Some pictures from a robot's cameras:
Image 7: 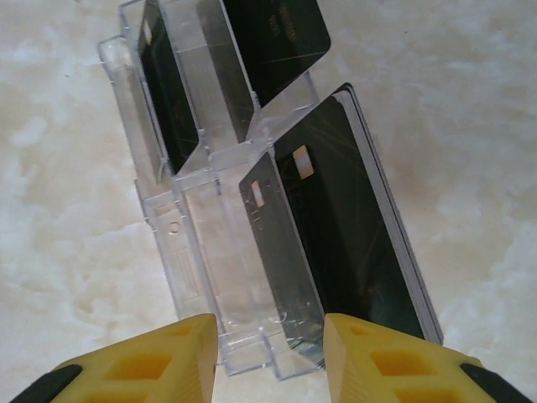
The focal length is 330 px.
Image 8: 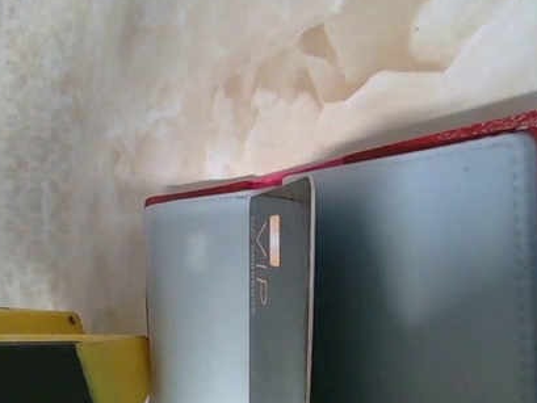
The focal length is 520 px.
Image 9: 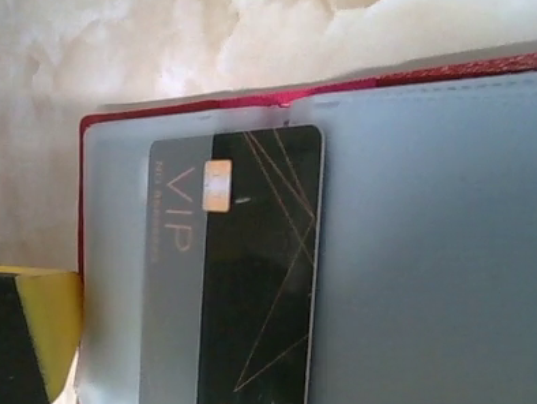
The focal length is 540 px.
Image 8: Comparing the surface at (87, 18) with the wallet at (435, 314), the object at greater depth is the surface at (87, 18).
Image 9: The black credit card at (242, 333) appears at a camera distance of 0.11 m.
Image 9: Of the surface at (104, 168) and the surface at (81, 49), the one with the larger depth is the surface at (81, 49).
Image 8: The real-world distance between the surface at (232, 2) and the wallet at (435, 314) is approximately 0.12 m.
